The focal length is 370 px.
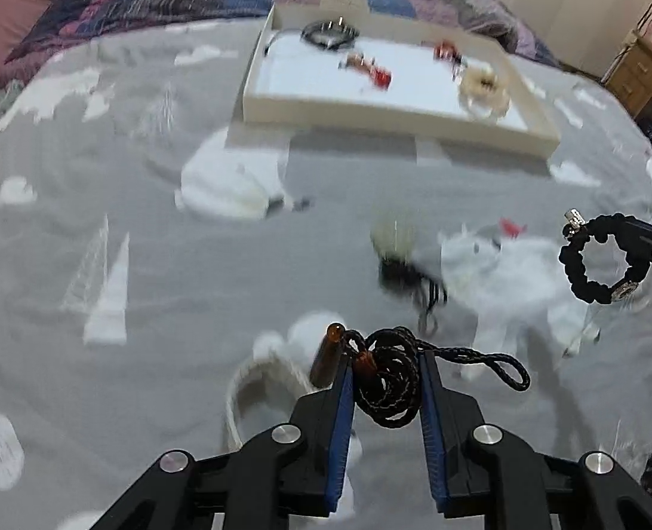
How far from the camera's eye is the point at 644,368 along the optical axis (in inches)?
9.00

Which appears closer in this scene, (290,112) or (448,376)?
(448,376)

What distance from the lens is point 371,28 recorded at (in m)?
0.428

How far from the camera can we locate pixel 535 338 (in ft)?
0.778

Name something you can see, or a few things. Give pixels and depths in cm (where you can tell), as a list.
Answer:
- coiled black cord necklace (388, 386)
- bed (85, 192): 26.4 cm

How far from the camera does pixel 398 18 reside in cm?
42.1

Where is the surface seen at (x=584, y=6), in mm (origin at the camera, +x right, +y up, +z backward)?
(1765, 1940, -1688)

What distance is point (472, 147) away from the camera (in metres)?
0.338

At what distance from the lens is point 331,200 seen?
0.281 m

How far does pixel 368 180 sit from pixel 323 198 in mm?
42

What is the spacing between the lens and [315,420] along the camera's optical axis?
8.4cm

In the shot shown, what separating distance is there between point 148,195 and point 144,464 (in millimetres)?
194

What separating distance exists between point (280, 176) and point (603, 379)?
310 millimetres

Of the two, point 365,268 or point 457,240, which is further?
point 457,240

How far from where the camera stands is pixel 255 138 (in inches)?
12.15

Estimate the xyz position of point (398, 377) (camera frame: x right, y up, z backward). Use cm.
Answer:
(2.3, -3.7, -11.5)

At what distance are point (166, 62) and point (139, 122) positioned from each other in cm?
11.6

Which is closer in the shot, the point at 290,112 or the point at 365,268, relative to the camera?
the point at 365,268
